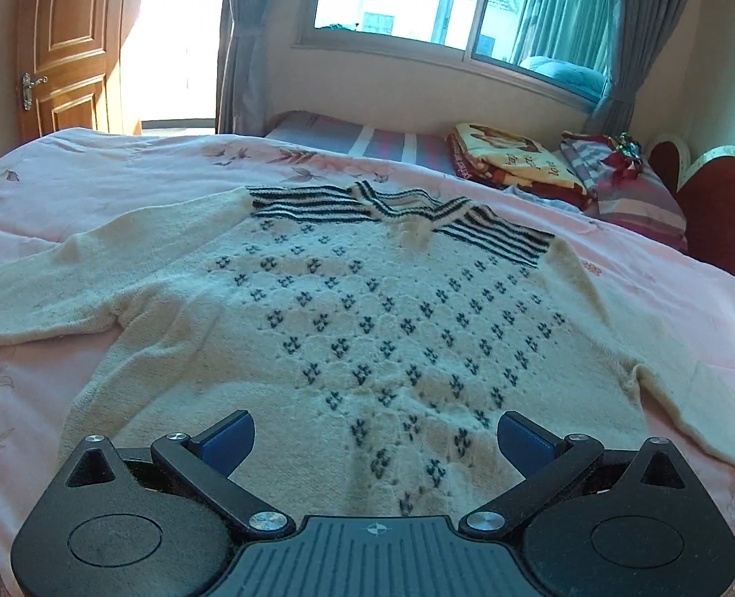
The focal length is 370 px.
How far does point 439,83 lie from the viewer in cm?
153.7

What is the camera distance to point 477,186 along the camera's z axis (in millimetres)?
449

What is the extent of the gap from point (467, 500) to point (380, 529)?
122mm

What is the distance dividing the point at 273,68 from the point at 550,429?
6.245 ft

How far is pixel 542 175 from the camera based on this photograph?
3.768 feet

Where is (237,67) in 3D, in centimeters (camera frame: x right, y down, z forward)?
(-61.0, -109.4, 142.2)

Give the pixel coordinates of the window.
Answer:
[427, 11]

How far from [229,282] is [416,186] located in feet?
0.891

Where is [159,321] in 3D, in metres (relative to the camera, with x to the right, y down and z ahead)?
(-0.132, 0.012, 0.209)

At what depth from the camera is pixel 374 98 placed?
1.605 metres

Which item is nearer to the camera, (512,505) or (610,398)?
(512,505)

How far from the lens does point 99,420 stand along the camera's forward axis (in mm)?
155

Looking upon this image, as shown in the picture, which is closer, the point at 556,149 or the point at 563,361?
the point at 563,361

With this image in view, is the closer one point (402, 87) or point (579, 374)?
point (579, 374)

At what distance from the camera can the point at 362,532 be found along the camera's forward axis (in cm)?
5.7

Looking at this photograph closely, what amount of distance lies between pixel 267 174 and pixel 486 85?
1.571m

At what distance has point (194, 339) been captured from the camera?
0.673ft

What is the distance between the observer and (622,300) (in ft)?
1.090
